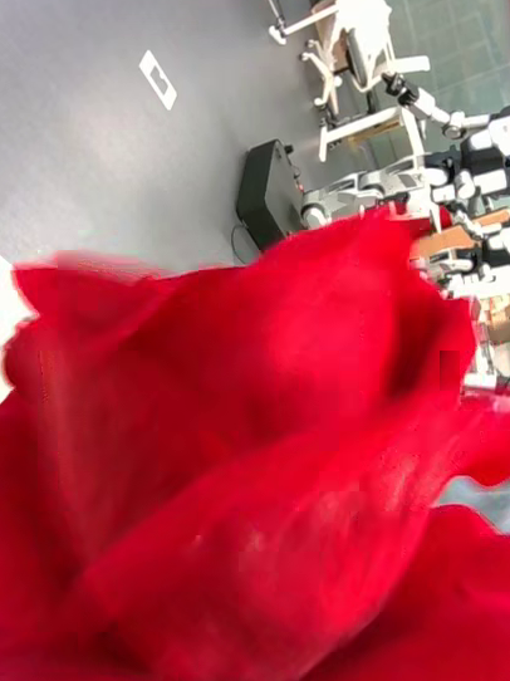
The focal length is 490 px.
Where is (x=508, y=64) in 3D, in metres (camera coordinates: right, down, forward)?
(2.301, -2.512, 4.478)

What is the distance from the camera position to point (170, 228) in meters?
2.12

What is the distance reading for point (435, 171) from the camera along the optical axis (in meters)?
2.60

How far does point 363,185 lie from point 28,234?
192.4cm

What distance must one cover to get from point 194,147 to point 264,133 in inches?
36.63

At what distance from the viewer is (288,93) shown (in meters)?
3.69

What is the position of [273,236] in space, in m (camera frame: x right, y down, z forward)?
(0.102, -0.580, 2.776)

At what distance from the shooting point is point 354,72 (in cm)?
424.8

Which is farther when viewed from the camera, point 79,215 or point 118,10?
point 118,10

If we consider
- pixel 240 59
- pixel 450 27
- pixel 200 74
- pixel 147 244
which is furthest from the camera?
pixel 450 27

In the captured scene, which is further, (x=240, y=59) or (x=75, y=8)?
(x=240, y=59)

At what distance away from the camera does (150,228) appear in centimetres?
200.9

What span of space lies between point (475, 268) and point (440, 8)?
96.61 inches

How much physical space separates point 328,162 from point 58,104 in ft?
9.68

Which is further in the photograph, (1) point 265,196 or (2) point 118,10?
(1) point 265,196

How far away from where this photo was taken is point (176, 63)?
2381 mm

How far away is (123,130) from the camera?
6.423ft

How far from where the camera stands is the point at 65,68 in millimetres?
1730

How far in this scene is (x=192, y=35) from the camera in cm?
257.6

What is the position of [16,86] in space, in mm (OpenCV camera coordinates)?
(-739, -792, 1533)

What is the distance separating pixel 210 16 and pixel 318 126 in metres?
1.58

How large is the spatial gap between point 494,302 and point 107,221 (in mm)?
3682

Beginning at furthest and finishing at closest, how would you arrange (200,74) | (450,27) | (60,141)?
(450,27) > (200,74) > (60,141)
